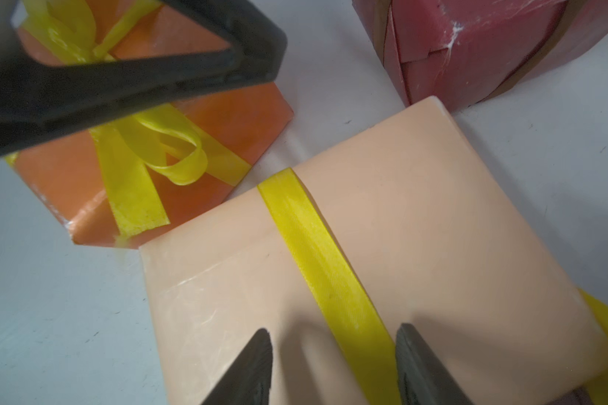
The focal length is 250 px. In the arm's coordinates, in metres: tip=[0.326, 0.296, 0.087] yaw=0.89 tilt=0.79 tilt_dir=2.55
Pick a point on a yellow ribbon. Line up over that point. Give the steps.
Yellow ribbon: at (353, 319)
Going straight down, the gripper lands at: (327, 334)
Offset right in the picture ≈ 0.011 m
Offset up in the picture ≈ 0.005 m
Picture right, in the arm's axes = (cos(yaw), sin(yaw)) = (cos(0.89), sin(0.89)) = (0.629, 0.777)
Picture up, in the arm's axes = (-sin(yaw), cos(yaw)) = (-0.777, 0.629)
Move = offset right × picture right + offset up × picture up = 0.011 × (0.629, 0.777) + 0.005 × (-0.777, 0.629) = (0.003, 0.012) m
New position = tip + move = (0.326, 0.296) + (0.003, 0.012) = (0.329, 0.308) m
Distance to move = √(0.003² + 0.012²) = 0.012 m
Already lined up (within 0.02 m)? 0.012 < 0.02, so yes
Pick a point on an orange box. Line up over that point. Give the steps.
Orange box: at (245, 115)
Going straight down, the gripper lands at: (327, 334)
Offset right in the picture ≈ -0.052 m
Offset up in the picture ≈ 0.116 m
Picture right, in the arm's axes = (cos(yaw), sin(yaw)) = (cos(0.89), sin(0.89)) = (0.629, 0.777)
Picture up, in the arm's axes = (-sin(yaw), cos(yaw)) = (-0.777, 0.629)
Move = offset right × picture right + offset up × picture up = -0.052 × (0.629, 0.777) + 0.116 × (-0.777, 0.629) = (-0.123, 0.033) m
New position = tip + move = (0.326, 0.296) + (-0.123, 0.033) = (0.203, 0.329) m
Distance to move = √((-0.123)² + 0.033²) = 0.127 m
Already lined up (within 0.02 m)? 0.127 ≥ 0.02, so no
